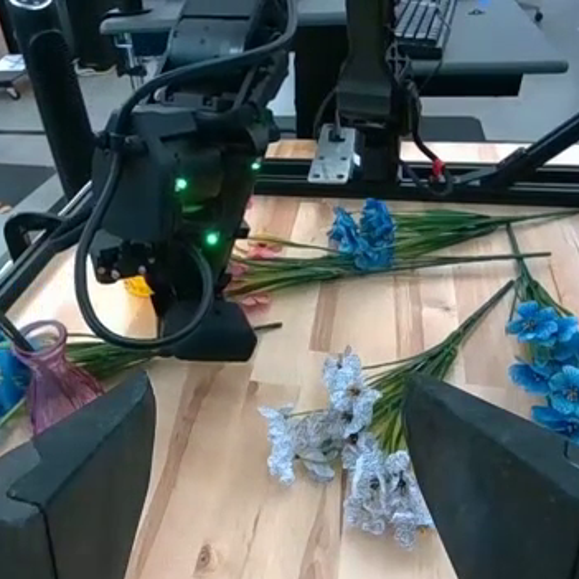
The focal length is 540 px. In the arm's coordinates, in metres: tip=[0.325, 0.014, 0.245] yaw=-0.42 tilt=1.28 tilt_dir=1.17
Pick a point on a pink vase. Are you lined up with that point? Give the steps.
Pink vase: pixel (65, 388)
Where the gripper would land, going straight down: below the picture
Offset right in the picture ≈ -0.138 m
Offset up in the picture ≈ 0.185 m
Picture right, in the arm's axes = (cos(yaw), sin(yaw)) = (cos(-0.42), sin(-0.42)) = (0.913, -0.408)
Picture up, in the arm's axes = (-sin(yaw), cos(yaw)) = (0.408, 0.913)
Move = offset right · picture right + offset up · picture up = -0.138 · (0.913, -0.408) + 0.185 · (0.408, 0.913) = (-0.051, 0.225) m
New position = tip + move = (0.325, 0.014) + (-0.051, 0.225) = (0.274, 0.239) m
Length of the move = √((-0.051)² + 0.225²) = 0.231 m
Lined up (within 0.02 m)? 0.231 ≥ 0.02, so no
